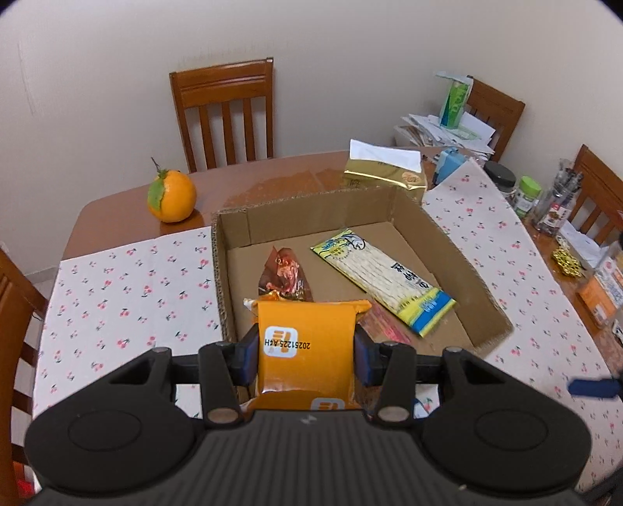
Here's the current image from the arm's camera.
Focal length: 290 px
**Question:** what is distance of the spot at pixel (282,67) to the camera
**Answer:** I'd say 37.4 in.

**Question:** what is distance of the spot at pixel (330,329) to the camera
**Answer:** I'd say 5.3 in.

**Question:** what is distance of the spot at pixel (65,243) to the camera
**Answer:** I'd say 44.7 in.

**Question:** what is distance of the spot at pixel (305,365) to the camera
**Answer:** I'd say 5.1 in.

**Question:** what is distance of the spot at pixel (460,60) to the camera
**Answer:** I'd say 41.2 in.

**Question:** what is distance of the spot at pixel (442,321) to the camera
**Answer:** I'd say 11.6 in.

